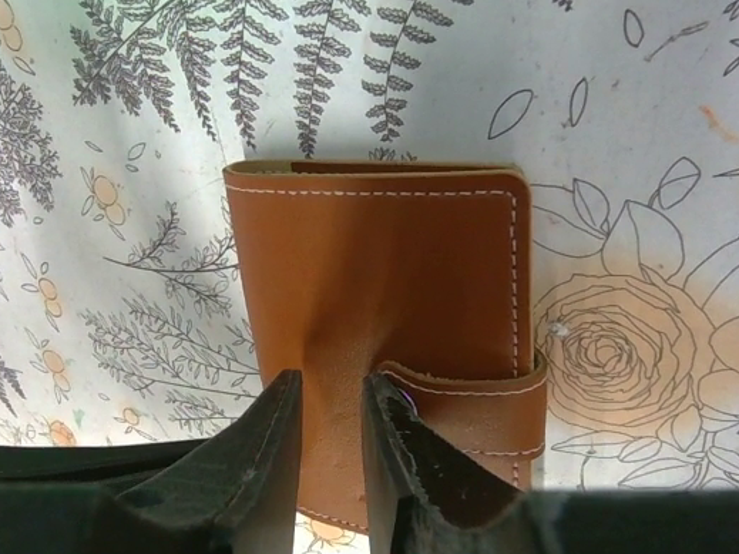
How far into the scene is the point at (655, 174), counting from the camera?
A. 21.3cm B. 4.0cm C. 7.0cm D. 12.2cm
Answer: D. 12.2cm
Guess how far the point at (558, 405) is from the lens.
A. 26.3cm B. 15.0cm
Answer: B. 15.0cm
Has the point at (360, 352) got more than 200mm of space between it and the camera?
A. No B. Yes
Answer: A. No
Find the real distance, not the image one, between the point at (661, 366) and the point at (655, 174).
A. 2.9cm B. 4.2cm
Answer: B. 4.2cm
